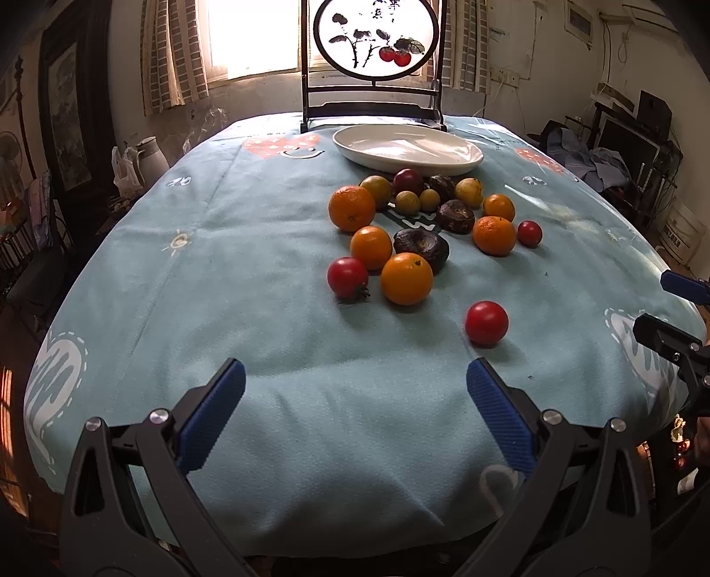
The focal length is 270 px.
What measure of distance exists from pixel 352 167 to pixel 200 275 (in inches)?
10.71

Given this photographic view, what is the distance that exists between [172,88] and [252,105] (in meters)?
0.41

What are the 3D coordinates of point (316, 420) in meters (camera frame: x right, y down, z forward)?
(-0.021, 0.074, 0.131)

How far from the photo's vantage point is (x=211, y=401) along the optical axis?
0.08m

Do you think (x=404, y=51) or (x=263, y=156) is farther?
(x=404, y=51)

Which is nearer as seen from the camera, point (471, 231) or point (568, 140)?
point (471, 231)

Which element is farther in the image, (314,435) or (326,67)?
(326,67)

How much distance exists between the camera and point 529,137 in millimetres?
1084

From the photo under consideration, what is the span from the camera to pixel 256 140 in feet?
1.55

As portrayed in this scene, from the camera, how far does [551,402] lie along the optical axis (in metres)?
0.13

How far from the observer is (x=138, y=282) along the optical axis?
208 millimetres

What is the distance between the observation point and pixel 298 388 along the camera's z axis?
149 mm

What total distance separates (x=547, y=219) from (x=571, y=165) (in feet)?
3.25

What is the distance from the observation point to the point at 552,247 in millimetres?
258

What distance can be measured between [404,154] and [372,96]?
91.7 centimetres

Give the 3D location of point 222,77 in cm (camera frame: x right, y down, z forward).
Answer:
(-62.4, -95.9, 90.3)

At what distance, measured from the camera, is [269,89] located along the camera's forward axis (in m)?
0.99

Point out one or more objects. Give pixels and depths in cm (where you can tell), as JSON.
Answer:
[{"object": "light blue cloth", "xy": [266, 266], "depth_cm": 23.0}, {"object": "empty white plate", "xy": [407, 148], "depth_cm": 45.5}, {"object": "white jug", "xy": [151, 157], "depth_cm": 74.0}, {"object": "round painted screen", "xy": [375, 40]}]
